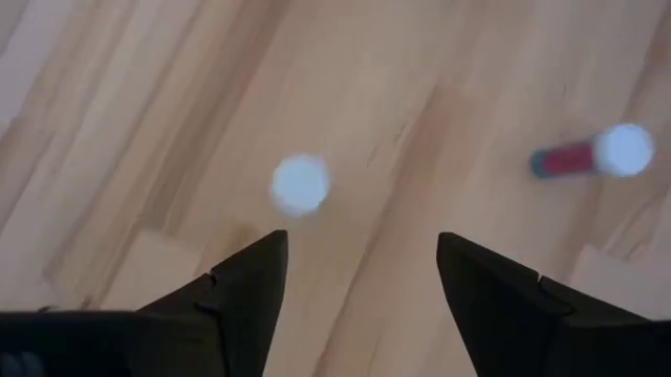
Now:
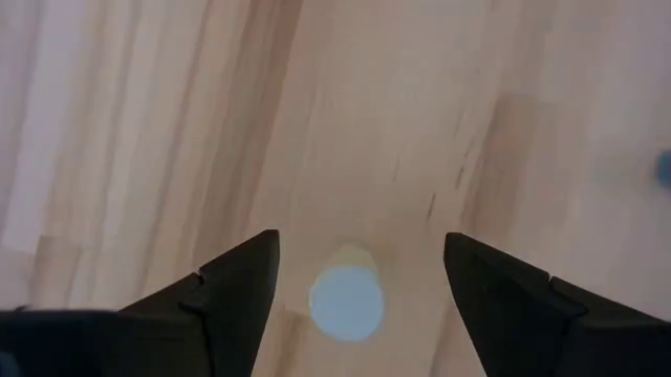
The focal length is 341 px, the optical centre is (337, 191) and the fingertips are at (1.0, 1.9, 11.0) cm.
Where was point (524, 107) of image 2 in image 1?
[451, 97]
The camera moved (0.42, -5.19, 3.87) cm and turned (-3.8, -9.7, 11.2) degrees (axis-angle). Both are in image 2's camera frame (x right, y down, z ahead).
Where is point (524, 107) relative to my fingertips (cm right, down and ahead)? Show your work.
Match in image 1: (451, 97)
Lens distortion: small
With the camera's turn undone = (451, 97) rotated by (3.8, 9.7, -11.2) degrees = (498, 36)
Disparity in y = 36 − 107 = -71 px
Pixels from centre = 36 − 191 = -155 px
Depth = (focal length × move down − pixels from centre × move ahead) / disparity = (341 × (-5.19) − (-155) × 3.87) / (-71) = (-1769.79 − (-599.85)) / (-71) = -1169.94 / (-71) = 16.5 cm
Right of the camera ≈ 9.2 cm
Down from the camera ≈ -4.1 cm
Offset = (right, down, depth) − fingertips = (9.2, -4.1, 16.5) − (1.0, 1.9, 11.0) = (8.2, -6.0, 5.5) cm
Would the fingertips close on that exact spot? no
